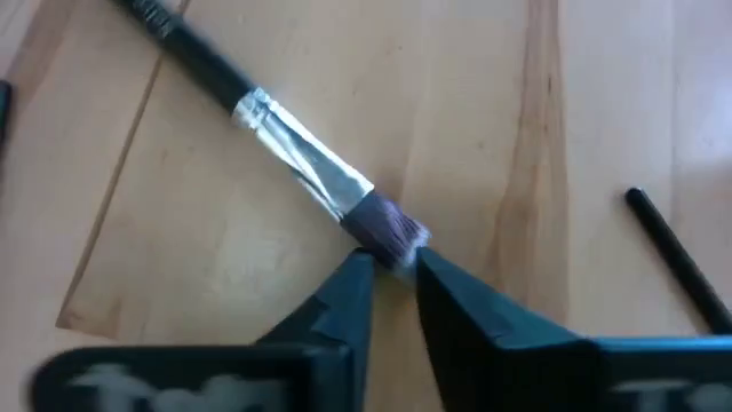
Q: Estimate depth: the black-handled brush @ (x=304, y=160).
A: Around 4.4 inches.
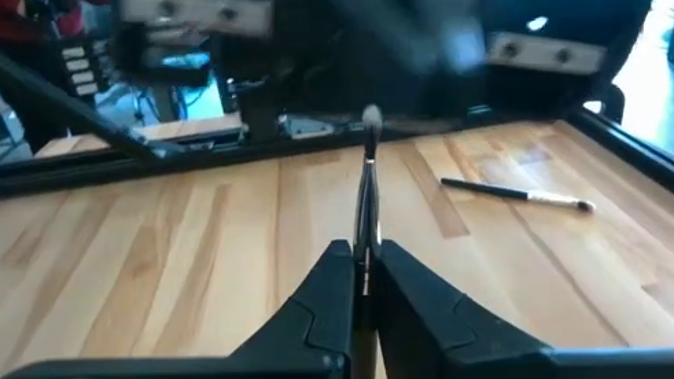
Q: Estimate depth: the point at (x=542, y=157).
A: Around 18.6 inches.
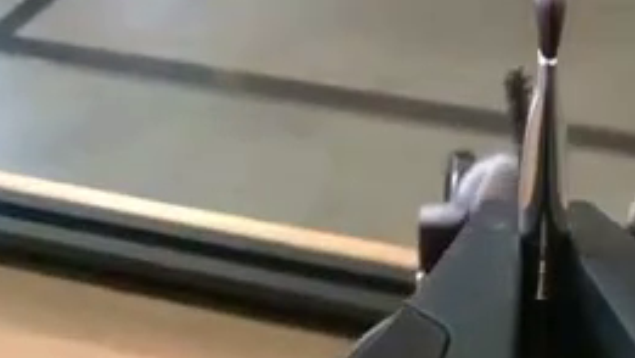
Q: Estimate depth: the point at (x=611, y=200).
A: Around 58.1 inches.
